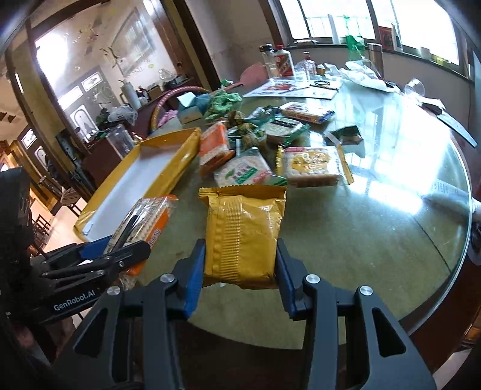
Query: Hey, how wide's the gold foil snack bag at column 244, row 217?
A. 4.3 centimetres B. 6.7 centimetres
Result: A
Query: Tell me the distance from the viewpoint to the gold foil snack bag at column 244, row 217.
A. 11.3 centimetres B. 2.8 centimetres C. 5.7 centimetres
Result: A
